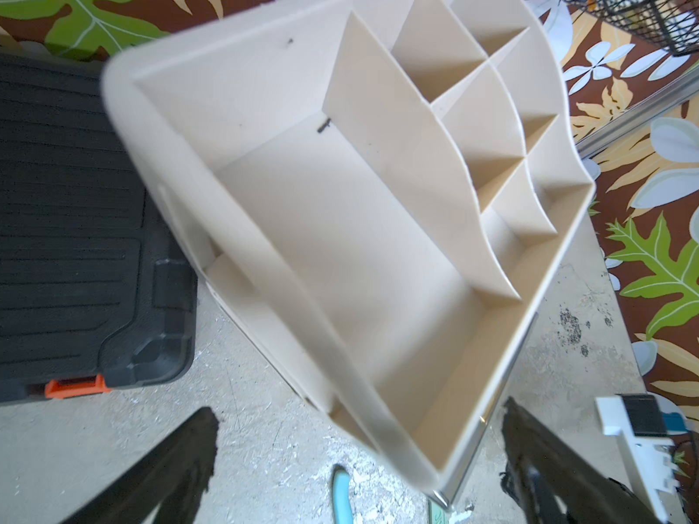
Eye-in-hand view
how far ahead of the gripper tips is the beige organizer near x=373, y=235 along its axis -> I'd say 76 millimetres.
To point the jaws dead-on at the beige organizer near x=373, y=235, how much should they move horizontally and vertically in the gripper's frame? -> You'd move 5 millimetres to the right and 30 millimetres up.
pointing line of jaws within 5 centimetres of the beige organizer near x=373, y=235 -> yes
